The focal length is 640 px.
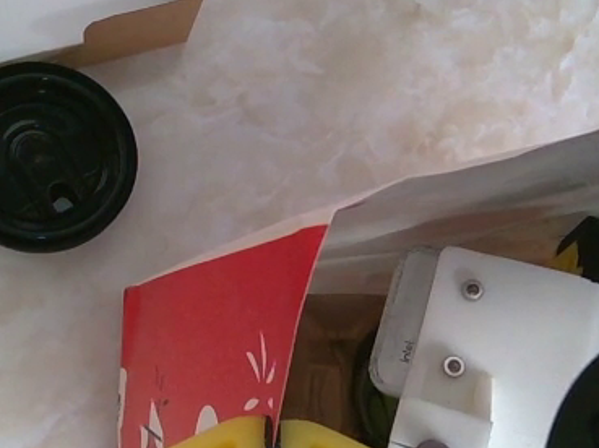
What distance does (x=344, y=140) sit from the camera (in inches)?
15.18

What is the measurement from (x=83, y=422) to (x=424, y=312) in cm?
21.9

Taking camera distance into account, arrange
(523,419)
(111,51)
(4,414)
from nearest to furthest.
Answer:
1. (523,419)
2. (4,414)
3. (111,51)

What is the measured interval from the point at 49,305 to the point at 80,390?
0.05 meters

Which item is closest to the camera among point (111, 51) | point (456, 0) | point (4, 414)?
point (4, 414)

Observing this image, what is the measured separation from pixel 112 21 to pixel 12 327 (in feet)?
0.52

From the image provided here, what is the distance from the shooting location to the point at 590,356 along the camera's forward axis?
0.16 meters

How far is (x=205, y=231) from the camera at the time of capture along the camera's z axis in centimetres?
35.1

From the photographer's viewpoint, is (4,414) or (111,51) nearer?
(4,414)

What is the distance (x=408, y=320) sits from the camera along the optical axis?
170 mm

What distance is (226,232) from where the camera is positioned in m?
0.35

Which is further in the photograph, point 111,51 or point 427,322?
point 111,51

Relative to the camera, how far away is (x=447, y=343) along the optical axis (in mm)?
164

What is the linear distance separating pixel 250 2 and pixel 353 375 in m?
0.22

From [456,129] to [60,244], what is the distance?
0.826 feet

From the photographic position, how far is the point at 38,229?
11.62 inches

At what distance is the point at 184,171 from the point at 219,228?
3.7 cm

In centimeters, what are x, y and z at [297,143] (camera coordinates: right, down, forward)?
(-0.1, -4.7, 37.6)

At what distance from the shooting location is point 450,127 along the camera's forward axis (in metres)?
0.41

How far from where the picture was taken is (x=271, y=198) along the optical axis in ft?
1.20

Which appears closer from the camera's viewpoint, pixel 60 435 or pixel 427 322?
pixel 427 322

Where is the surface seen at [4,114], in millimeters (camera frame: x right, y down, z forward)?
(-142, -53, 299)

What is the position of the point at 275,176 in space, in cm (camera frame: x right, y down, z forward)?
(-1.4, -2.8, 36.8)
